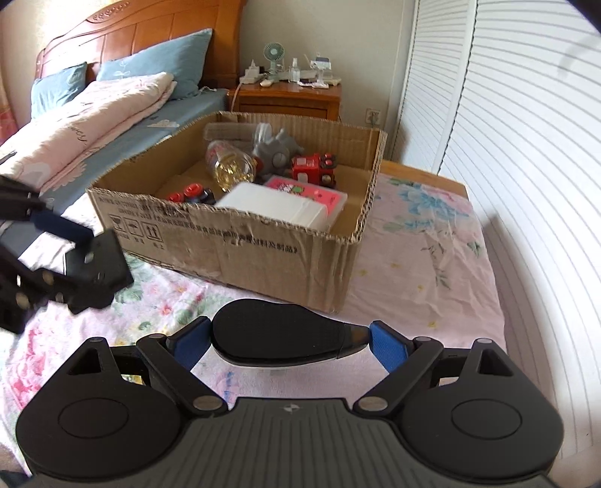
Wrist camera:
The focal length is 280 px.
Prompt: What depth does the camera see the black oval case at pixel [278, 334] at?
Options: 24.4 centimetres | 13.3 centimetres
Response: 13.3 centimetres

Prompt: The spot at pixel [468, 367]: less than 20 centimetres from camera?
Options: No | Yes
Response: Yes

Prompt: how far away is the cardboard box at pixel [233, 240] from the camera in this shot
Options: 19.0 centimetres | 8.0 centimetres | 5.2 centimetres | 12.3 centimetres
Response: 19.0 centimetres

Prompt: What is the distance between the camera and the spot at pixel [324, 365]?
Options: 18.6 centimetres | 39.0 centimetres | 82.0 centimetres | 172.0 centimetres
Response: 18.6 centimetres

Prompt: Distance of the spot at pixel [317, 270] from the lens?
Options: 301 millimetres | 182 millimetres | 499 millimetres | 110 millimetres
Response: 182 millimetres

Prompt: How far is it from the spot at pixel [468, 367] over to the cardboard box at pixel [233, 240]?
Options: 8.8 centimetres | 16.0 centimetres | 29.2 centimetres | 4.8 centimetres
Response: 16.0 centimetres

